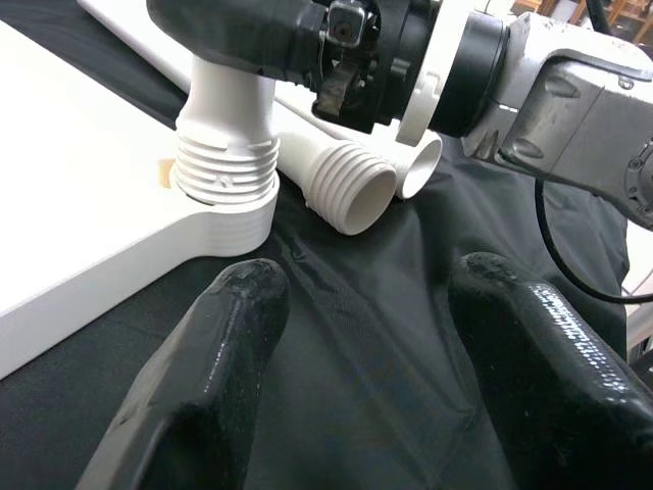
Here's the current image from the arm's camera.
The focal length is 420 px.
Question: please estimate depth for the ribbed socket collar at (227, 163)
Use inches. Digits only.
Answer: 7.7

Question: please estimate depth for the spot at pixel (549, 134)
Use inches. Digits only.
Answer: 5.8

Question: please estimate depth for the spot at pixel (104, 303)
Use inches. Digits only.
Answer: 7.4

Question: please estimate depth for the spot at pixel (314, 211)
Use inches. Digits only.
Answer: 11.0

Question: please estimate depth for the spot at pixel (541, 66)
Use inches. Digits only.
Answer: 5.4

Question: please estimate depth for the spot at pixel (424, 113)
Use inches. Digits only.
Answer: 5.7

